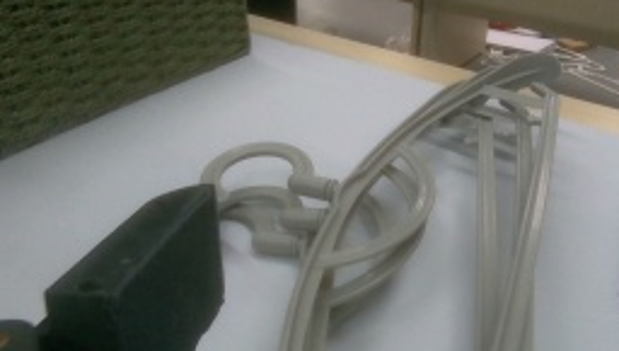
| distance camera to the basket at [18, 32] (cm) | 38.2 |
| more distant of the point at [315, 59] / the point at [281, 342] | point at [315, 59] |
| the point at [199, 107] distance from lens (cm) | 45.9 |
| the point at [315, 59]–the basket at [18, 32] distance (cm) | 26.0 |
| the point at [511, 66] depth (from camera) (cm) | 40.4 |
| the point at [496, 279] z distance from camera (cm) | 26.3 |
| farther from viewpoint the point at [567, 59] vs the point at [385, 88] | point at [567, 59] |
